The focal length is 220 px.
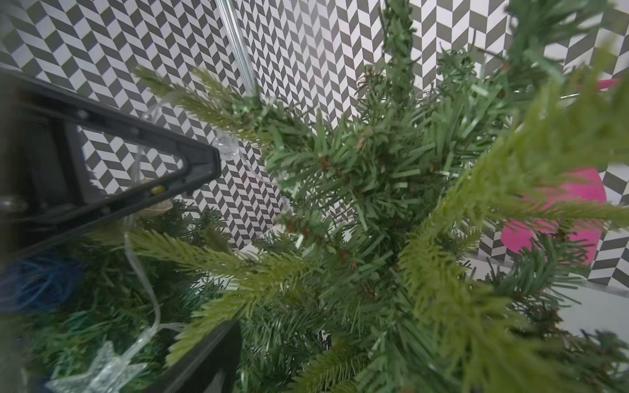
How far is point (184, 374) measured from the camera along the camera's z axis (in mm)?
63

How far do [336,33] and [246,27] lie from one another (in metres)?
0.325

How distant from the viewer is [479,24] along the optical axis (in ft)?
1.085

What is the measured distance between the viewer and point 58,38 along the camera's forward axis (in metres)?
0.430

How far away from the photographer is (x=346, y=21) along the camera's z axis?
451 mm

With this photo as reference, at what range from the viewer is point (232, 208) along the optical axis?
0.762 meters

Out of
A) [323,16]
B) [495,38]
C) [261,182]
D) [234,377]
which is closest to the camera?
[234,377]

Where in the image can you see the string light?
(226, 147)

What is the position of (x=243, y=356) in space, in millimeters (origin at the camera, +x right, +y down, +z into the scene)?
(-68, 128, 193)

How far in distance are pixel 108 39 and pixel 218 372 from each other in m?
0.698

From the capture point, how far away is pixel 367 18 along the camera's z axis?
1.390 feet

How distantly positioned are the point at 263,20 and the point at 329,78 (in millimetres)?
248

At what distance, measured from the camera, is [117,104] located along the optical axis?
1.667 feet

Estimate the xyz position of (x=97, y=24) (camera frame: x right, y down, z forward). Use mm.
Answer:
(-471, -344, 462)

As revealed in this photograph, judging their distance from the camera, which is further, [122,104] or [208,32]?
[208,32]

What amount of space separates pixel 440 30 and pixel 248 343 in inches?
19.29

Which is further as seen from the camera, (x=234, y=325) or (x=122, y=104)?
(x=122, y=104)

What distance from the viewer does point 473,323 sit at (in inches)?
2.93
